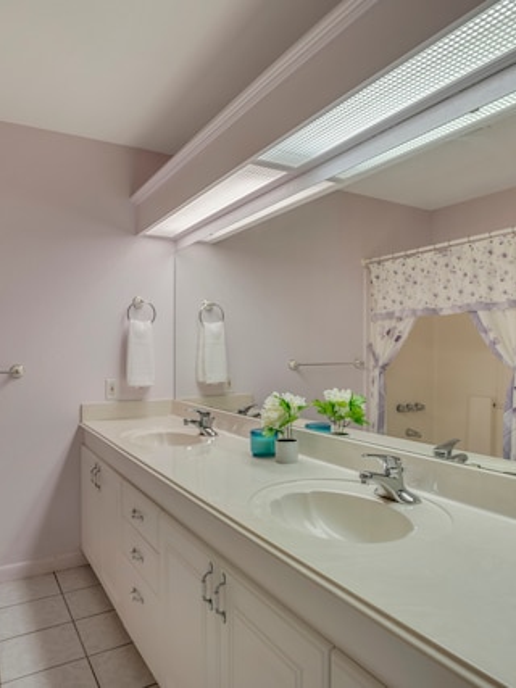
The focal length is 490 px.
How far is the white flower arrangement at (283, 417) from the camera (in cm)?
185.3
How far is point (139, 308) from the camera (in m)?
2.859
